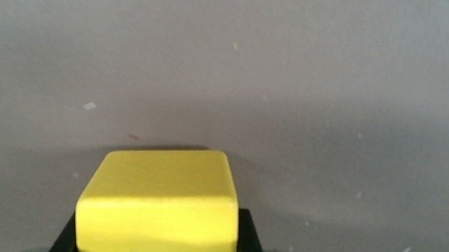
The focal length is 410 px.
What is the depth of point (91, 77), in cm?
17.3
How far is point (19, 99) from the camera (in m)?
0.174
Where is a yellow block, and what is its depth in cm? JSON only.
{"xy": [155, 212], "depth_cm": 12.5}
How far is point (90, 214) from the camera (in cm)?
12.5
